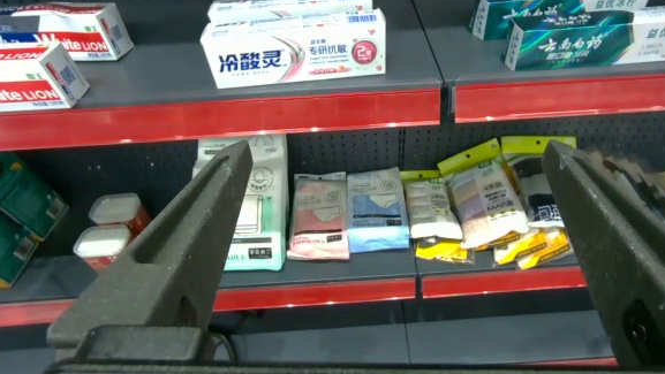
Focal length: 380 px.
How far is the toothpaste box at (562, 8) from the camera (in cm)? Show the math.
True size ≈ 22.4 cm
Edges: (471, 18), (647, 0)
Size in pixels = √((647 − 471)² + (18 − 0)²) = 177 px
Distance from the camera = focal length × true size ÷ size in pixels = 380 × 22.4 ÷ 177 = 48.1 cm
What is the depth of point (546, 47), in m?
0.41
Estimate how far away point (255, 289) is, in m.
0.70
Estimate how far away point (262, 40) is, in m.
0.38
